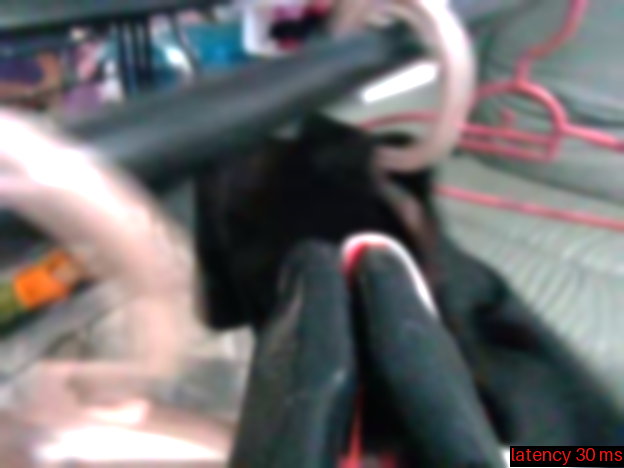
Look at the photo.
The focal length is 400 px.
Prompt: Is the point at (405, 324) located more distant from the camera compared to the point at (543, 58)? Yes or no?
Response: No.

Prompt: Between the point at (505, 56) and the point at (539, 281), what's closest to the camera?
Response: The point at (539, 281).

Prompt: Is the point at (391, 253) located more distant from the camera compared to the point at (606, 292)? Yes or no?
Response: No.

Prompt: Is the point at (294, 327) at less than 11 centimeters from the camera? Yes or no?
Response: Yes.

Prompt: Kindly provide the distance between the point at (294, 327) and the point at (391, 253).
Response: Roughly 3.4 centimeters.

